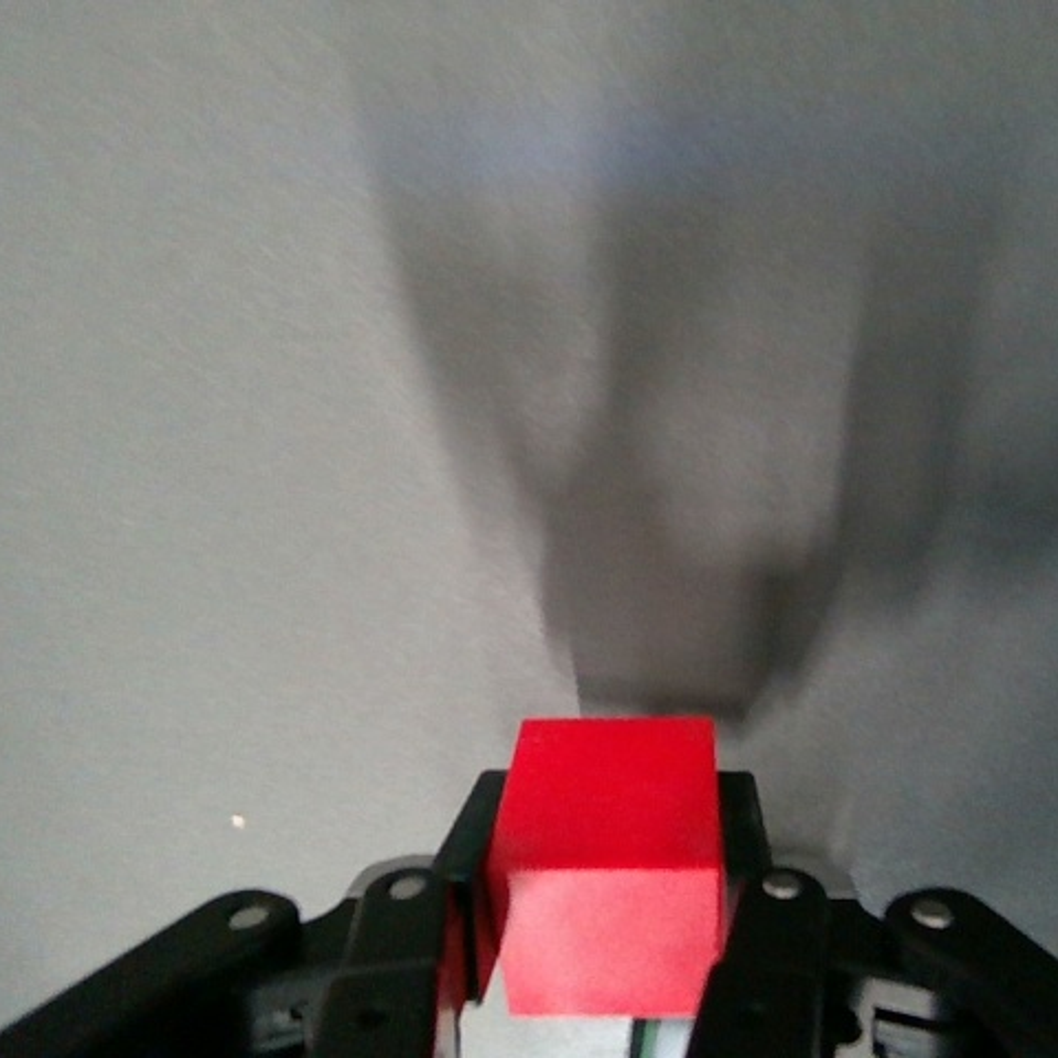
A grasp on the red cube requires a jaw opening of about 0.034 metres.
